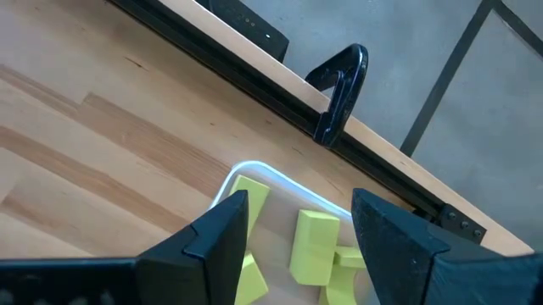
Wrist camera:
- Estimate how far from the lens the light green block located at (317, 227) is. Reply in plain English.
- Around 24.9 centimetres.
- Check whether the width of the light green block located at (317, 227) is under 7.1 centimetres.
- yes
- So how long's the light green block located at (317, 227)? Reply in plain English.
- Roughly 6.6 centimetres at its longest.
